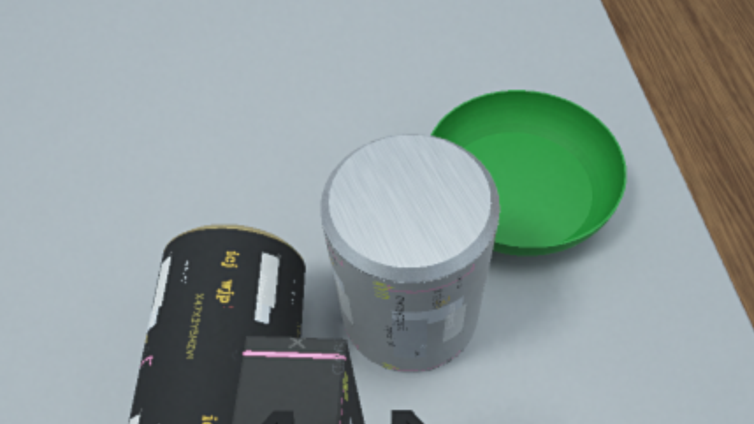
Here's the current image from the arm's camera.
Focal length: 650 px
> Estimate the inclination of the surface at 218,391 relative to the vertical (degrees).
73
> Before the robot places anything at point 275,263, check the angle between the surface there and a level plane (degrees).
47
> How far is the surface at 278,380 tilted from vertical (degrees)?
90
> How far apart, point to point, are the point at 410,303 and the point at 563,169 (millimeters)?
180
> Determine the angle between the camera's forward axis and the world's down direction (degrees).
34
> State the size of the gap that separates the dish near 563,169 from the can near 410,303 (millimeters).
9
